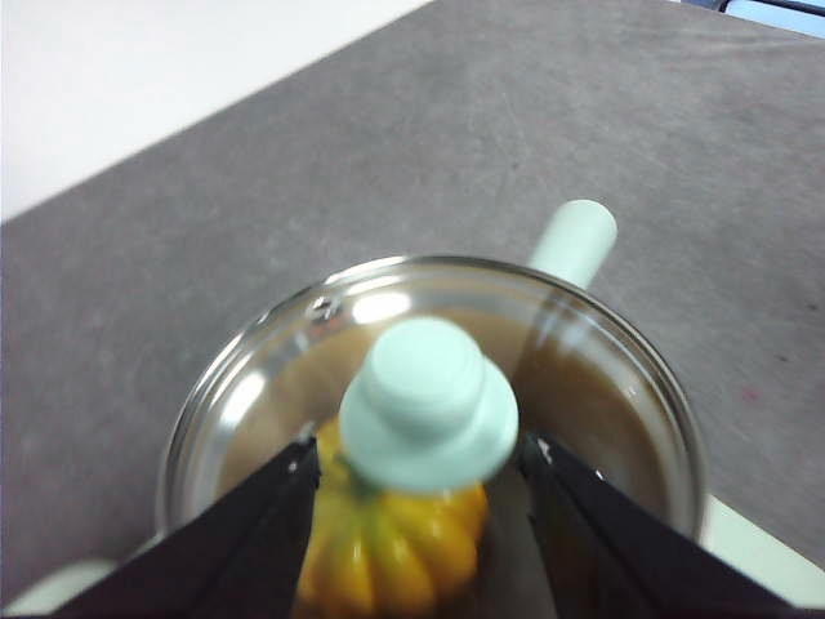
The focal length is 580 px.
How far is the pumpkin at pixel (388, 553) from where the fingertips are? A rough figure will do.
Distance is 4 centimeters.
